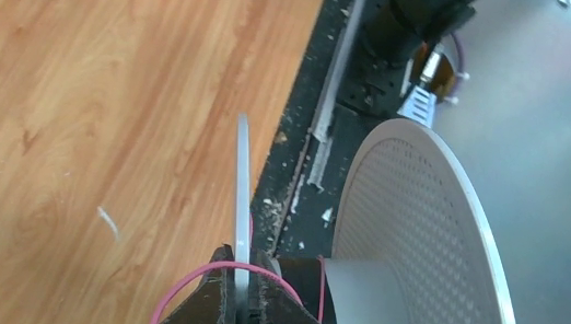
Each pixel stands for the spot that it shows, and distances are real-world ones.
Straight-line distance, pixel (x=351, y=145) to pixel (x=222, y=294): forty-three centimetres.
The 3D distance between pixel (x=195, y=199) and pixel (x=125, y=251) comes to eight centimetres.
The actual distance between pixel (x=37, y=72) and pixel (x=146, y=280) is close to twenty-one centimetres.
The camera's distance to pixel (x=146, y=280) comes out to thirty-nine centimetres.
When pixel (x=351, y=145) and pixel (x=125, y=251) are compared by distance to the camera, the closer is pixel (x=125, y=251).
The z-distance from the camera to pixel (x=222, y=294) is ten centimetres.
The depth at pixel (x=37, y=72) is forty-two centimetres.
